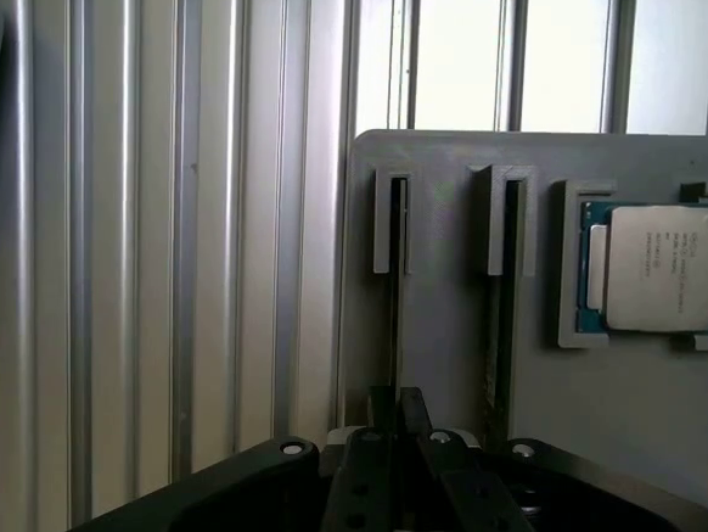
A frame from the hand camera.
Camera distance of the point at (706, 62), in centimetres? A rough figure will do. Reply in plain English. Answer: From the lens, the point at (706, 62) is about 17 centimetres away.
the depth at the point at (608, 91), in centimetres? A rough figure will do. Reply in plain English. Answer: The camera is separated from the point at (608, 91) by 18 centimetres.
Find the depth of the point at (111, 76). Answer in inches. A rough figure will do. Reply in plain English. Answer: The point at (111, 76) appears at a camera distance of 7 inches.
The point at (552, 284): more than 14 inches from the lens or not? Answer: no
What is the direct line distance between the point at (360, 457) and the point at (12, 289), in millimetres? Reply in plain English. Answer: Taking depth into account, the point at (360, 457) and the point at (12, 289) are 160 millimetres apart.
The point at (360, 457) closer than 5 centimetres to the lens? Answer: no
